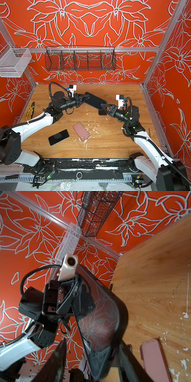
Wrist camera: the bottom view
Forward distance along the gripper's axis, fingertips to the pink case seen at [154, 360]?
12.0 centimetres from the fingertips.
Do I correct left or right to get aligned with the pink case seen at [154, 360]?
Right, judging by the image.
